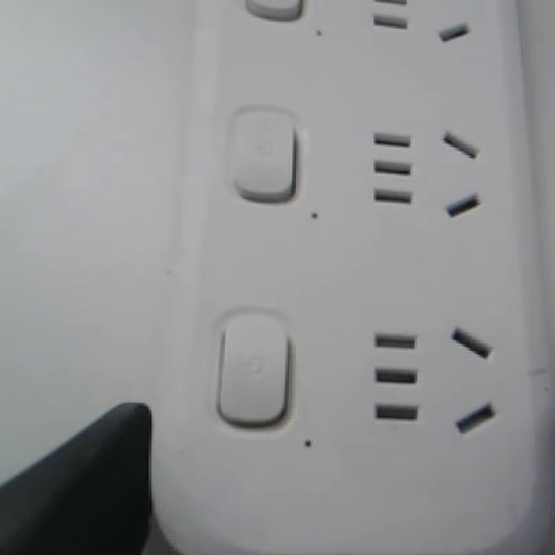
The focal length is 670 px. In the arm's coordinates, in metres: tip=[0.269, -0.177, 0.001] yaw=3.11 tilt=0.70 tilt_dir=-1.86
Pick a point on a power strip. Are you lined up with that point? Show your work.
Power strip: at (353, 412)
Spot straight below the gripper: (358, 475)
Error right in the picture ~ -0.002 m
Error up in the picture ~ 0.010 m
Picture right, in the arm's axes = (cos(yaw), sin(yaw)) = (cos(3.11), sin(3.11)) = (-1.000, 0.032)
Picture up, in the arm's axes = (-sin(yaw), cos(yaw)) = (-0.032, -1.000)
Move = error right * picture right + error up * picture up = -0.002 * (-1.000, 0.032) + 0.010 * (-0.032, -1.000) = (0.002, -0.010) m
New position = tip + move = (0.269, -0.177) + (0.002, -0.010) = (0.271, -0.187) m
Length of the move = sqrt(0.002**2 + (-0.010)**2) = 0.010 m
Lined up (within 0.02 m)? 0.010 < 0.02, so yes
